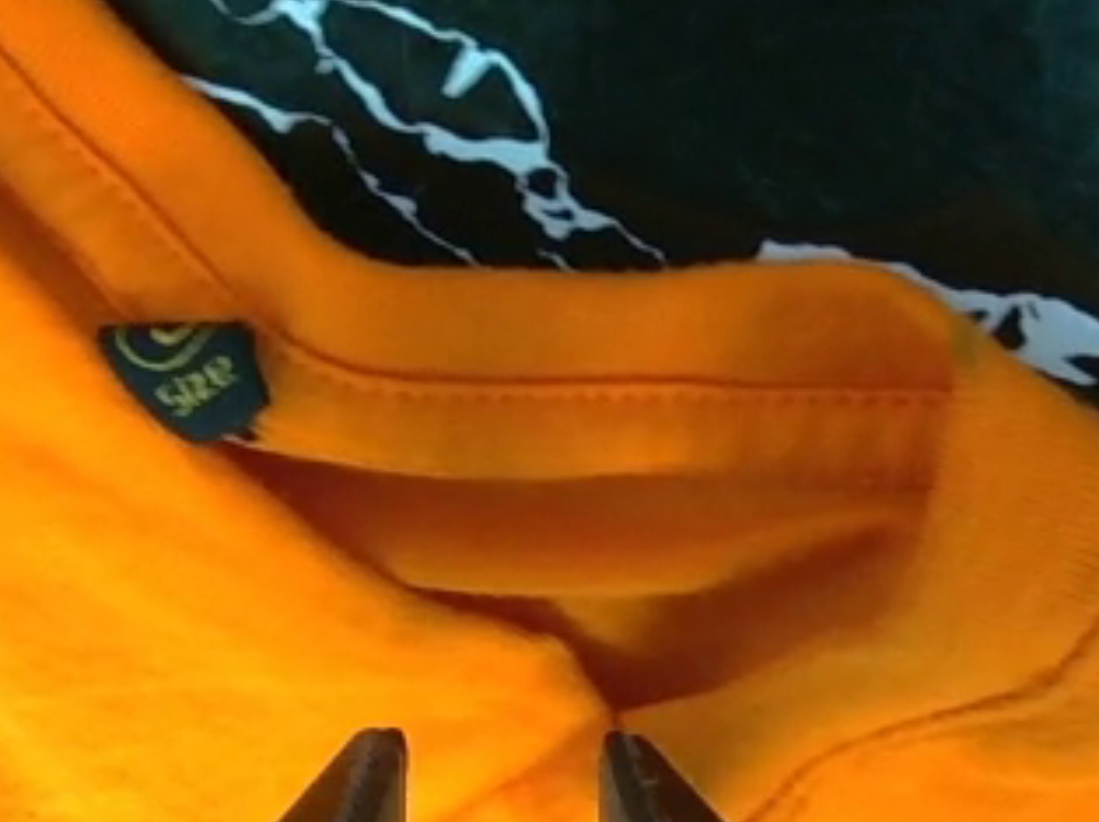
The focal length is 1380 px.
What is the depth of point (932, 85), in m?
0.11
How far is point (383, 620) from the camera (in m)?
0.15
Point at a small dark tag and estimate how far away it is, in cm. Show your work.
Pixel: (183, 376)
Edge pixels: (124, 383), (264, 383)
Span in the image = 264 - 124 = 140 px
Actual span ≈ 1.4 cm
Depth = focal length * actual span / span in the image = 1380 * 1.4 / 140 = 13.8 cm
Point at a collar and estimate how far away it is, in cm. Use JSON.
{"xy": [607, 400], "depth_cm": 12.9}
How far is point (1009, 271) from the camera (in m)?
0.12
